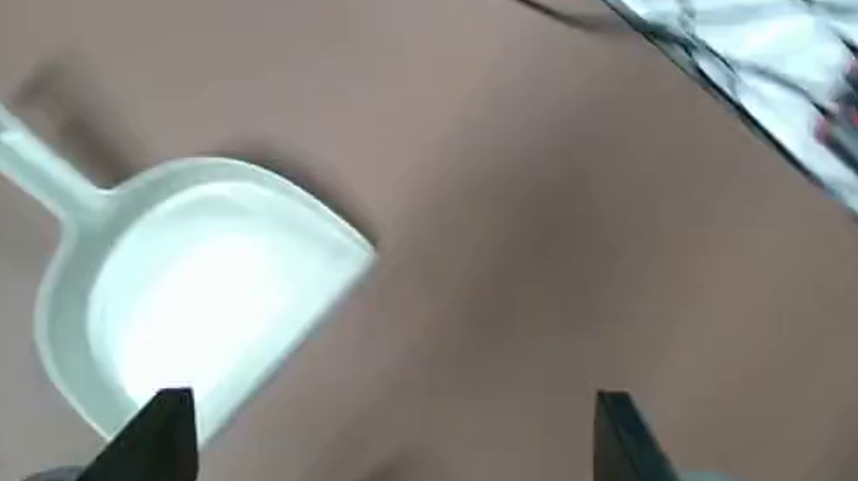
Question: how much to nudge the hand left or right for the dustpan seen at (189, 296)
Answer in a sentence.
Answer: To be in line with the dustpan seen at (189, 296), the fingertips should slide 7 in left.

